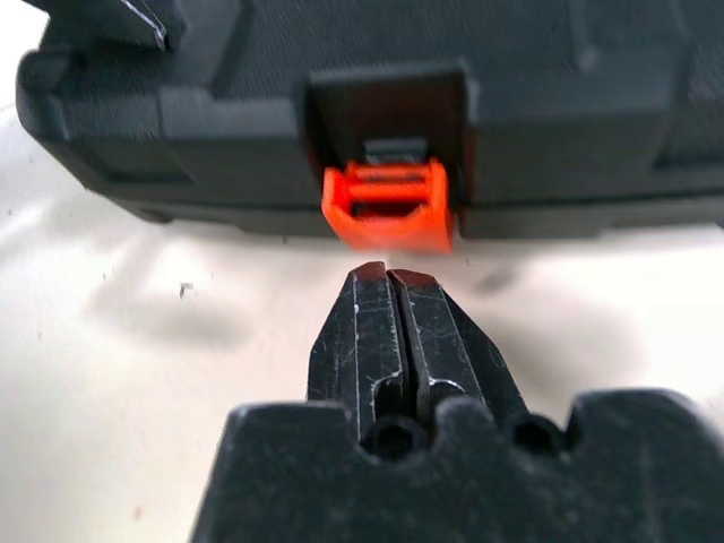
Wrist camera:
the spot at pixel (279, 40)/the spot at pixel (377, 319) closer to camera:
the spot at pixel (377, 319)
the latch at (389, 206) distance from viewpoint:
0.10 m
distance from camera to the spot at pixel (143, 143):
0.12 m
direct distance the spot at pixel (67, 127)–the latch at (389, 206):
0.09 m
